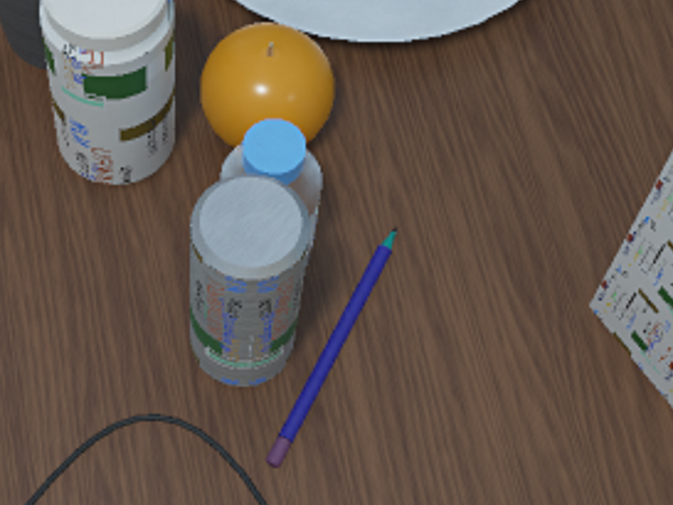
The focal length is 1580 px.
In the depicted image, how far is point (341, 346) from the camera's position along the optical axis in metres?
0.81

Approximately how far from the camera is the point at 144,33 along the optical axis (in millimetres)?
736

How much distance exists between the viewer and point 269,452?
786mm

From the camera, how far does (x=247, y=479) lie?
78.1 centimetres

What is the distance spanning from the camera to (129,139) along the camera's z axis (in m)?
0.81

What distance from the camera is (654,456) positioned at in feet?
2.66

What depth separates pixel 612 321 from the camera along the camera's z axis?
2.721 ft

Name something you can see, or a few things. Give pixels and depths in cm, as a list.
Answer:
- jar (109, 57): 74.1 cm

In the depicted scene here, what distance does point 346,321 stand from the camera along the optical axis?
81.9cm
